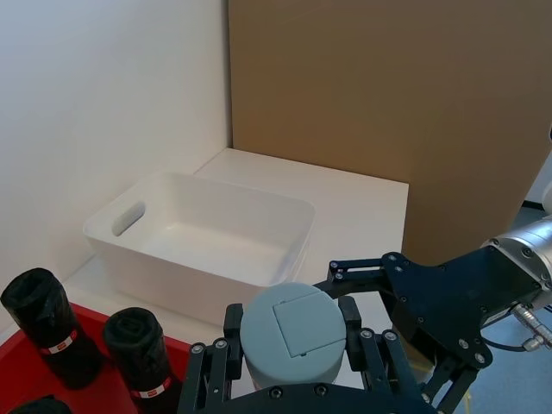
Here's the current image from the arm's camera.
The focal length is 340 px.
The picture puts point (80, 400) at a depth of 384 mm.
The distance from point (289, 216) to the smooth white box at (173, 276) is 213 mm.
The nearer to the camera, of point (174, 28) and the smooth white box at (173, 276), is the smooth white box at (173, 276).
